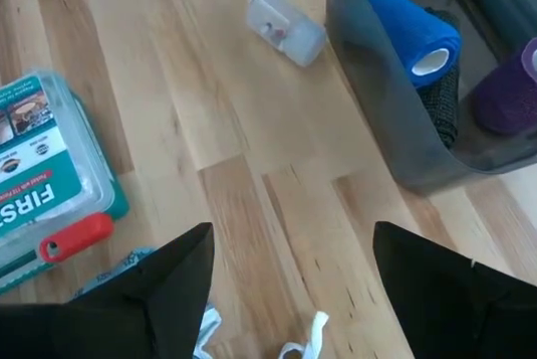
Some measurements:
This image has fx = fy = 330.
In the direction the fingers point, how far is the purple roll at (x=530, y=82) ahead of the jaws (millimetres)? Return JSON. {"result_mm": 114}
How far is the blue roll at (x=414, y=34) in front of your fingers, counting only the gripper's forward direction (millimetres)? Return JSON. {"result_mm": 113}
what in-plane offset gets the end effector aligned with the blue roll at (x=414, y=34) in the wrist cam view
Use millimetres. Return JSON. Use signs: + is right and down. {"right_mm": 74, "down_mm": -68}
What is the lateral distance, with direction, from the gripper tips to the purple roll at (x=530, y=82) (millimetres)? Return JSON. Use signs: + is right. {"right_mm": 150}
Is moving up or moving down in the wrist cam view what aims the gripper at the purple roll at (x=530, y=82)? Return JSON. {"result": "up"}
